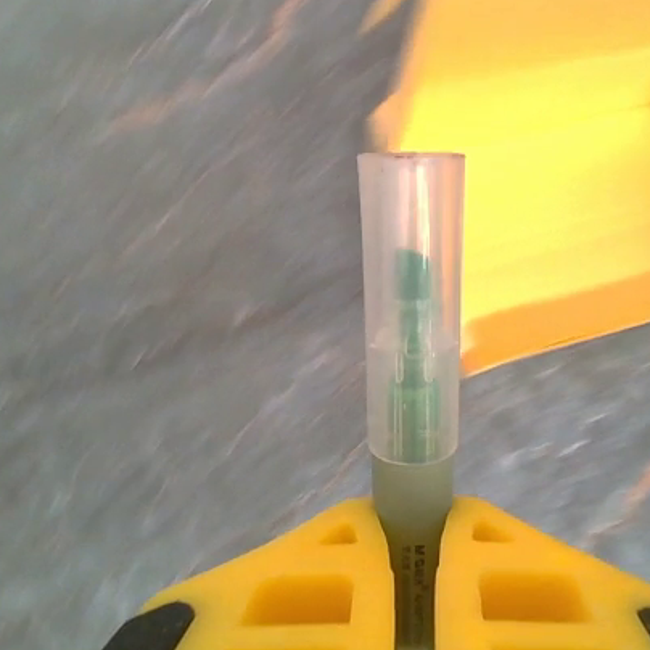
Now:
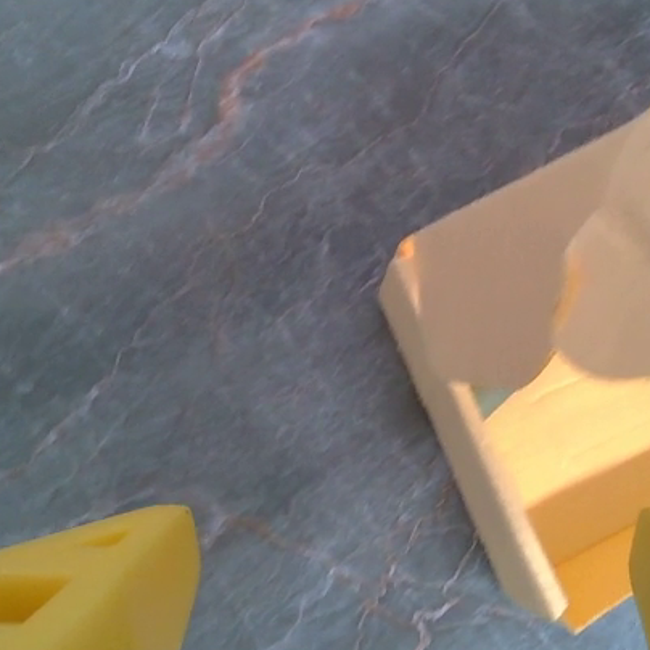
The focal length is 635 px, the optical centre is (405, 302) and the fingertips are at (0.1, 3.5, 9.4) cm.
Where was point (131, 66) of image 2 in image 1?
[206, 2]
